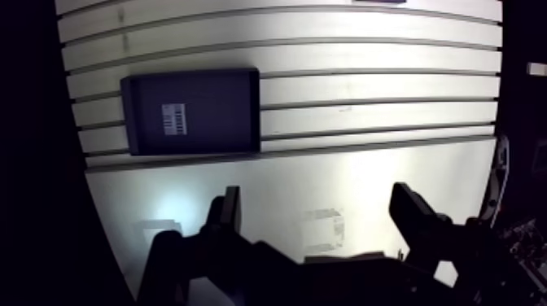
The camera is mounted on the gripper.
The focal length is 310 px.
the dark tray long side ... 8.2 inches.
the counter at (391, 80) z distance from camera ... 18.5 inches.
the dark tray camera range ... 18.6 inches.
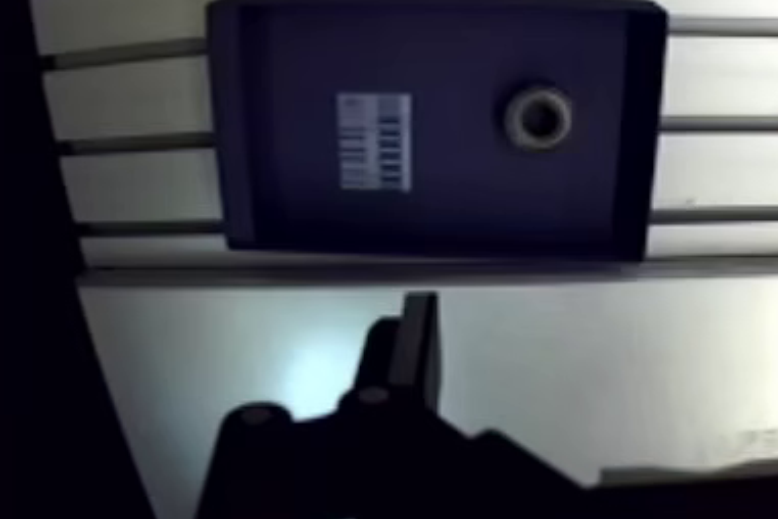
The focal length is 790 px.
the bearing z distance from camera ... 14.8 inches.
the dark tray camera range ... 14.5 inches.
